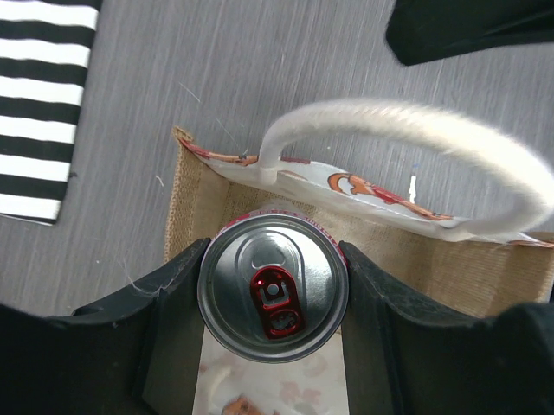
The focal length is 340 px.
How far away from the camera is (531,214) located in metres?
0.110

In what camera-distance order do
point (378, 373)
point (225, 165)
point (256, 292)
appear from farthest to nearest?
point (225, 165) → point (256, 292) → point (378, 373)

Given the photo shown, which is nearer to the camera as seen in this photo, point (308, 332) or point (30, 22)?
point (308, 332)

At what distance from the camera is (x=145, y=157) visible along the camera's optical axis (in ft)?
1.094

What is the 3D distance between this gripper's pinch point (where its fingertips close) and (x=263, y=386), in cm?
10.6

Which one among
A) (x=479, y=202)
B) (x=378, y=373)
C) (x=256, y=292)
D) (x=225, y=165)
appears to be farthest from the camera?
(x=479, y=202)

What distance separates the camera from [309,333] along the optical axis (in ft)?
0.361

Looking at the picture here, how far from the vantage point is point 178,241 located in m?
0.191

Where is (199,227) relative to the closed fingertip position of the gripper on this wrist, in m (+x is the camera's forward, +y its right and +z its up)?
(0.072, -0.048, 0.005)

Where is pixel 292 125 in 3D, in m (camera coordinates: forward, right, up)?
(0.113, 0.005, 0.028)

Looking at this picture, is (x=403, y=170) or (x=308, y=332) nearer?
(x=308, y=332)

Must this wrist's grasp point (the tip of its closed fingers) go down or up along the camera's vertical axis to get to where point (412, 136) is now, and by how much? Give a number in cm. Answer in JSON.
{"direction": "up", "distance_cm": 3.5}

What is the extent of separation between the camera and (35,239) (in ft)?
1.101

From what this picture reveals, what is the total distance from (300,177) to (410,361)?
0.425ft

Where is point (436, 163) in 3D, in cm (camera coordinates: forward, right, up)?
(32.7, 15.5, 4.4)

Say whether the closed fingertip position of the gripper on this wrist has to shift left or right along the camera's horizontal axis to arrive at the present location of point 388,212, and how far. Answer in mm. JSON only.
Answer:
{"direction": "right", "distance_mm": 69}

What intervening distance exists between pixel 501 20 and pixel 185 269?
104 mm

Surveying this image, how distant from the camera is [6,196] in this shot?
0.329 meters

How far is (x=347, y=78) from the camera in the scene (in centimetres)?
32.9

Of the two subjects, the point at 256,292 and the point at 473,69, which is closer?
the point at 256,292

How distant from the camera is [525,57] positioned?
1.066 feet

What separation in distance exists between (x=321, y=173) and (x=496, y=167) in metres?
0.105

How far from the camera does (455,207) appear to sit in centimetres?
32.6

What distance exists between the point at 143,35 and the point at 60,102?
0.105m

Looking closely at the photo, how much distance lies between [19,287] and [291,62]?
351 millimetres

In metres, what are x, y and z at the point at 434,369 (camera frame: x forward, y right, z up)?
(0.056, 0.027, -0.027)
